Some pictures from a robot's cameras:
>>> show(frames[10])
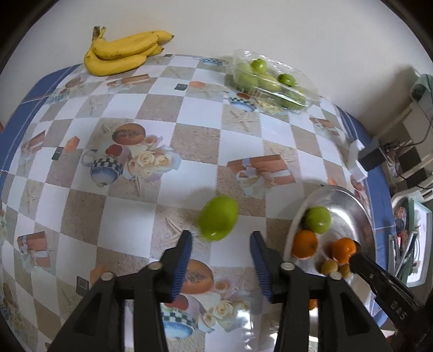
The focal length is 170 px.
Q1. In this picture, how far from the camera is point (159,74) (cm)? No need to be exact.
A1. I'd estimate 26 centimetres.

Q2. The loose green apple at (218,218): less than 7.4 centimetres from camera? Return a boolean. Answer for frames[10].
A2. false

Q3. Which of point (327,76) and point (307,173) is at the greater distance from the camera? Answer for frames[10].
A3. Point (327,76) is further away.

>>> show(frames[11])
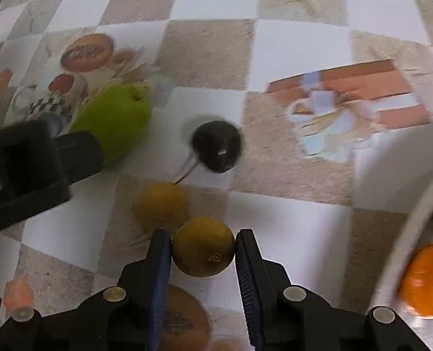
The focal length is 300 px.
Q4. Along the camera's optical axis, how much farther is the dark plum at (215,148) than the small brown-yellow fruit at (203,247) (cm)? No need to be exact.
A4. The dark plum at (215,148) is farther by 3 centimetres.

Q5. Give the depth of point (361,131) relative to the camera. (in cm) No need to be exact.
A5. Approximately 15 centimetres.

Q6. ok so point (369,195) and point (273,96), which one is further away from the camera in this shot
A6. It's point (273,96).

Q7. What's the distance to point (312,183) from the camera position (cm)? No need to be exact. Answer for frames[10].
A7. That's 24 centimetres.

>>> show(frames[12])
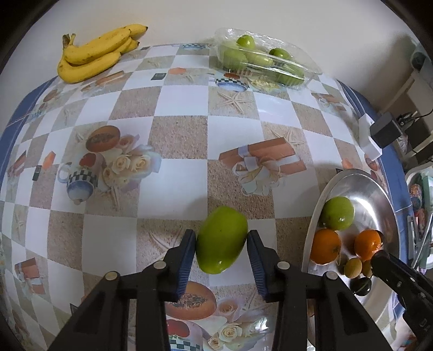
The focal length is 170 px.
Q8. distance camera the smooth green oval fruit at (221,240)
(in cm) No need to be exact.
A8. It's roughly 11 centimetres from the lens.

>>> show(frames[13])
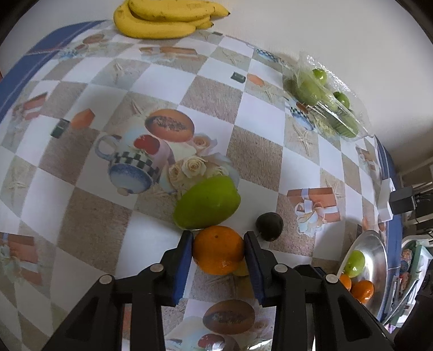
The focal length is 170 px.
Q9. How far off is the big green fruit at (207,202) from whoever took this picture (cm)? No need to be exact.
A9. It's about 12 centimetres away.

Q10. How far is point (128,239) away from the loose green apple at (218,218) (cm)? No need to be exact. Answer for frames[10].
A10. Estimated: 10 centimetres.

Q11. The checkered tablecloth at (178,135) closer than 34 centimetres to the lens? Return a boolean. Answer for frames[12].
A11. true

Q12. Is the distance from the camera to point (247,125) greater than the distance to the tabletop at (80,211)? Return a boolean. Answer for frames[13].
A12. true

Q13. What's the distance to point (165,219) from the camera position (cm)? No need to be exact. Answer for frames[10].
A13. About 17 centimetres from the camera.

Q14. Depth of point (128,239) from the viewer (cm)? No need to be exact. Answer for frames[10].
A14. It's roughly 16 centimetres from the lens.

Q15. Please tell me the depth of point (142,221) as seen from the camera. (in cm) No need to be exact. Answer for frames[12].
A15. Roughly 14 centimetres.

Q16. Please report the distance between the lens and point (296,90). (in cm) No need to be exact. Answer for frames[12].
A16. 24 centimetres.

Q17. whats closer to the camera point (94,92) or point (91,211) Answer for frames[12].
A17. Point (91,211), I think.

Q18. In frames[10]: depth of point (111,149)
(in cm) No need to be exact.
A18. Close to 19 centimetres.

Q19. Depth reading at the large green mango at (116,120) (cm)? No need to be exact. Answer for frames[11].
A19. Maybe 15 centimetres.

